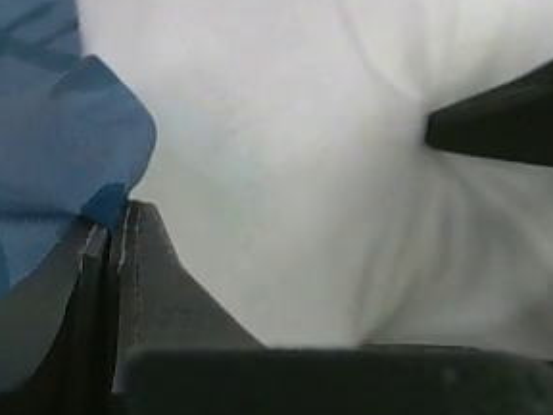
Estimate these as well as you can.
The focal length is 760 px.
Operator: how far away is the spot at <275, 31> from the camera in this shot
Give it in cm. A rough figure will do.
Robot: 27cm
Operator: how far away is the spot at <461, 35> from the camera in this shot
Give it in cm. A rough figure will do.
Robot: 29cm
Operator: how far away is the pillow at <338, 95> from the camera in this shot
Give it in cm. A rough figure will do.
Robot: 27cm
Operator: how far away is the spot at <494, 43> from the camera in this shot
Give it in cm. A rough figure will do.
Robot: 29cm
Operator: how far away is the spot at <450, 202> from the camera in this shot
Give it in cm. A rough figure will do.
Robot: 28cm
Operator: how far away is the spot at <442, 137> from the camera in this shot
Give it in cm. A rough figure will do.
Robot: 27cm
